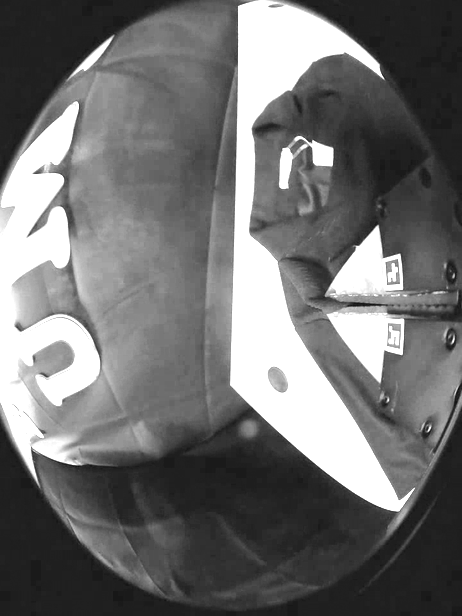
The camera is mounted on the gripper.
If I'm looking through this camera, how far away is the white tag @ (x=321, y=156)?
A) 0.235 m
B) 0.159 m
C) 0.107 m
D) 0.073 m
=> B) 0.159 m
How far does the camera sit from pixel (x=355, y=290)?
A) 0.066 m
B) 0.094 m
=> B) 0.094 m
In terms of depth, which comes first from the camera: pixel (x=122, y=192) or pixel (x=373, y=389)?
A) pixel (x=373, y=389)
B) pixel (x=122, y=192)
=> A) pixel (x=373, y=389)
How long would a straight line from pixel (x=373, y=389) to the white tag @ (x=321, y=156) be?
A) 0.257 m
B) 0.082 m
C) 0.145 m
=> A) 0.257 m
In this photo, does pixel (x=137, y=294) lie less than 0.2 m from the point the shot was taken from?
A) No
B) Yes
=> A) No
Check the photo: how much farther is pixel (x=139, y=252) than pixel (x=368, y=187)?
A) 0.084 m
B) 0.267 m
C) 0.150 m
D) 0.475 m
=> B) 0.267 m
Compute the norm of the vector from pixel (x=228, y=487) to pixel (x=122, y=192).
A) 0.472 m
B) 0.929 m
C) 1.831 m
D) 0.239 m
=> B) 0.929 m
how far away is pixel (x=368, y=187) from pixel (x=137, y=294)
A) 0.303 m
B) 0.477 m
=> B) 0.477 m
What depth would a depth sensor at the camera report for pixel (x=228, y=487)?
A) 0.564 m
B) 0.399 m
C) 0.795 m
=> A) 0.564 m
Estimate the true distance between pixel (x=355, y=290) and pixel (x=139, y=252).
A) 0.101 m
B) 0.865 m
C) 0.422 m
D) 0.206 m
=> C) 0.422 m
